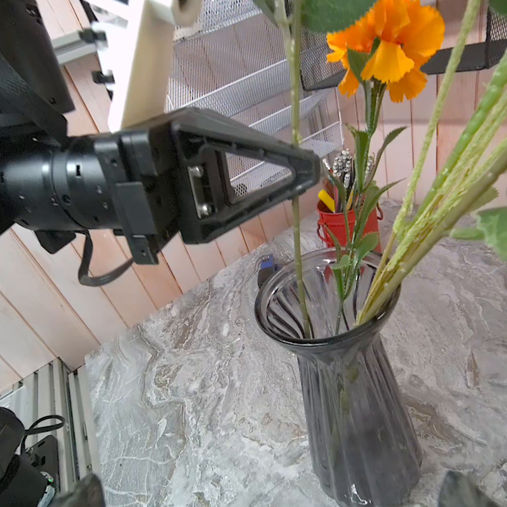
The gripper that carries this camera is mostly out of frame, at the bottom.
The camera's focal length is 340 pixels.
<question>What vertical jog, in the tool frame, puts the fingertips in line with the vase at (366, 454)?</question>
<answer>Down: 133 millimetres</answer>
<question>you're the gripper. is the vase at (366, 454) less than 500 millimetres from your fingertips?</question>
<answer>Yes</answer>
